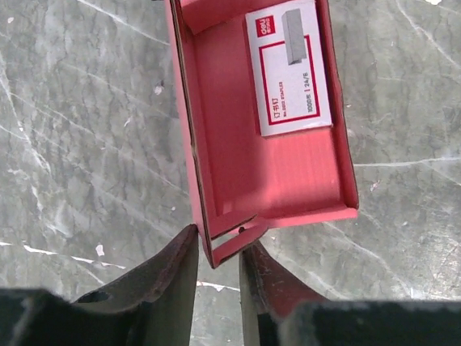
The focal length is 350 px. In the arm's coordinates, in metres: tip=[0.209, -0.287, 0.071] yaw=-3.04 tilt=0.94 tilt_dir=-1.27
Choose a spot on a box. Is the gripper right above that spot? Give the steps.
Box: pixel (293, 100)
Going straight down, the gripper lands at: (250, 225)
Offset right in the image ~ 0.027 m
Offset up in the image ~ 0.067 m
Image right, in the arm's axes = (cos(yaw), sin(yaw)) = (cos(-3.04), sin(-3.04)) = (-0.995, -0.101)
Image up, in the arm's axes = (-sin(yaw), cos(yaw)) = (0.101, -0.995)
Move = offset right * image right + offset up * image up = 0.027 * (-0.995, -0.101) + 0.067 * (0.101, -0.995) = (-0.020, -0.069) m
Target = tip + move = (0.209, -0.287) + (-0.020, -0.069) = (0.189, -0.356) m
Distance to move = sqrt((-0.020)**2 + (-0.069)**2) = 0.072 m
Lined up (within 0.02 m)? 0.072 >= 0.02, so no
